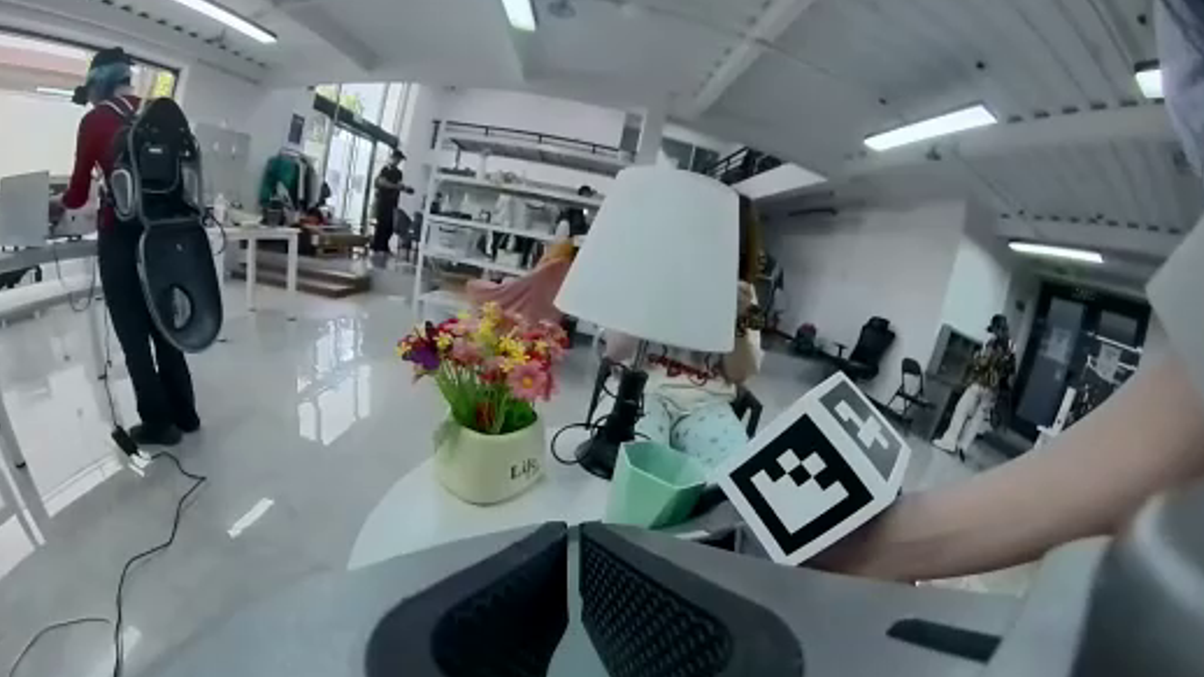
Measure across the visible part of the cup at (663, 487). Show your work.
True span ≈ 6.5 cm
Edges: (613, 478), (702, 494)
Span in pixels = √((702 − 613)² + (494 − 478)²) = 90 px
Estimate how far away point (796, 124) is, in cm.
296.4
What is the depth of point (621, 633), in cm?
7.9
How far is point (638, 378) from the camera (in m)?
0.43
